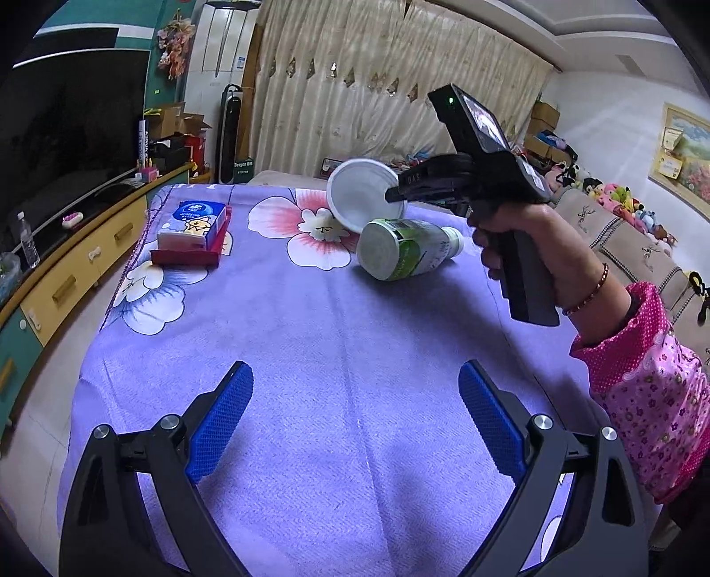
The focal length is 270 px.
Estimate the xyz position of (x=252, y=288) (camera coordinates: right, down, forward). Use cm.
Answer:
(-8.3, -0.4, 21.5)

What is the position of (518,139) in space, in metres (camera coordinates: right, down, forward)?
(1.764, -1.635, 2.174)

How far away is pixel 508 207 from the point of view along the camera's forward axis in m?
0.175

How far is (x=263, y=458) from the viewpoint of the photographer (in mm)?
118

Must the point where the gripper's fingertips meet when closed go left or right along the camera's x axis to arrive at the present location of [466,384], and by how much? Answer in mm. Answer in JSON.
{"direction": "right", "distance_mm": 47}

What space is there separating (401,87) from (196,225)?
106.85 inches

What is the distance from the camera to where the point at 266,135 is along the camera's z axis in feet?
7.430

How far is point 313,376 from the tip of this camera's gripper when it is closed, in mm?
47

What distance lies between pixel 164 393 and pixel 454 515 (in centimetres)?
18.2

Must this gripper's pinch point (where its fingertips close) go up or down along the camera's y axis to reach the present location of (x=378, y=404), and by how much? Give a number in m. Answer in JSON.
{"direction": "down", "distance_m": 0.035}

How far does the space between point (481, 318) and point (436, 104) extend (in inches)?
8.31

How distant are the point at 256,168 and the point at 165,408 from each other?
110.67 inches

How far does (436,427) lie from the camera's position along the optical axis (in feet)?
0.506

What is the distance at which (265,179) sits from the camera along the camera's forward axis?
2.024 metres

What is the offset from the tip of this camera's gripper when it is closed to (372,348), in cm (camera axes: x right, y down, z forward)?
(1.4, 0.6, 6.6)

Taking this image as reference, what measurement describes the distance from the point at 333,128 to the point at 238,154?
0.945 metres

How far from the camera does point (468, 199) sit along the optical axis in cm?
20.1

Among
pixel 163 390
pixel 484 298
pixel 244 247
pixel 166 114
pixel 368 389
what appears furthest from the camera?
pixel 166 114

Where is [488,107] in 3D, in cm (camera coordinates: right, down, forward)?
(137.6, -187.7, 203.9)

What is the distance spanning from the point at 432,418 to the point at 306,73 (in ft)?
9.158

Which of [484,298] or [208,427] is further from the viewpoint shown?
[484,298]

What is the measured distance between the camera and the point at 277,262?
0.818 feet

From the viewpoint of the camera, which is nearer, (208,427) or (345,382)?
(208,427)

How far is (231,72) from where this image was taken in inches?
60.49

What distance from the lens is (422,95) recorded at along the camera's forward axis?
2.085 meters

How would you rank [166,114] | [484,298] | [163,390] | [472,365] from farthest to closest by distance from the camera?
[166,114] → [484,298] → [163,390] → [472,365]
